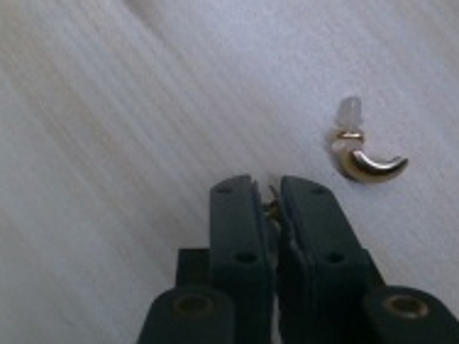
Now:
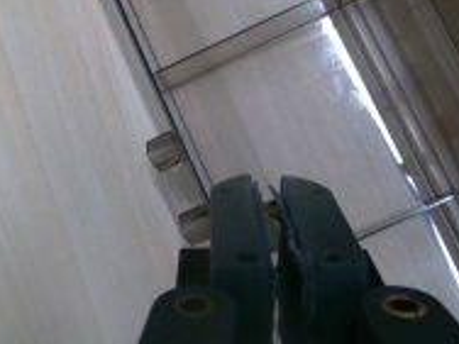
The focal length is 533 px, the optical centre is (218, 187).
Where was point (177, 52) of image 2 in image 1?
out of view
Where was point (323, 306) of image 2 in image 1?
on the gripper
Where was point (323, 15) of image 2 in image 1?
out of view
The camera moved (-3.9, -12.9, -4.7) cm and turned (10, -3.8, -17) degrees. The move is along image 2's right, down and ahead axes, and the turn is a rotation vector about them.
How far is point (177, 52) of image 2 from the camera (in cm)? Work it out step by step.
Same point in image 1: out of view, so can't triangulate
Estimated depth ≈ 18.4 cm
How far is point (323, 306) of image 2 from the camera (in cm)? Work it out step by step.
Same point in image 1: it moves with the camera, so can't triangulate
Estimated depth ≈ 7.5 cm
